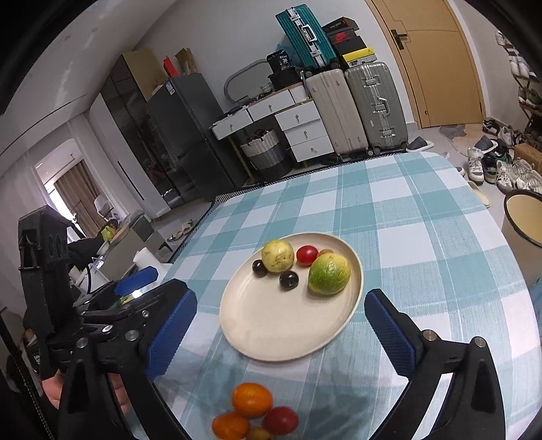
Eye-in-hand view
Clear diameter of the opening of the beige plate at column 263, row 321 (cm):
18.8
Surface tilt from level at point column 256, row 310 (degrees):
1
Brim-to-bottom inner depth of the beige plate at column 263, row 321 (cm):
2.2
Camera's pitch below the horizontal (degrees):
28
